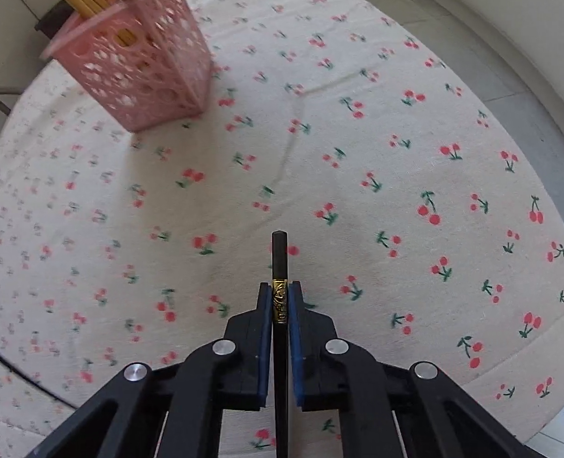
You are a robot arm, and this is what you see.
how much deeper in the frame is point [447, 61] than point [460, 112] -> 12.7 inches
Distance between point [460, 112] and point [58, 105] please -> 15.9 inches
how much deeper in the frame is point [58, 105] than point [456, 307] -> 4.8 inches
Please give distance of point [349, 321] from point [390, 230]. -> 1.9 inches
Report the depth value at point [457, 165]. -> 5.5 inches
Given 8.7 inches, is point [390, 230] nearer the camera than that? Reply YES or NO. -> YES
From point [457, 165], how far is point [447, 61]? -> 21.2 inches
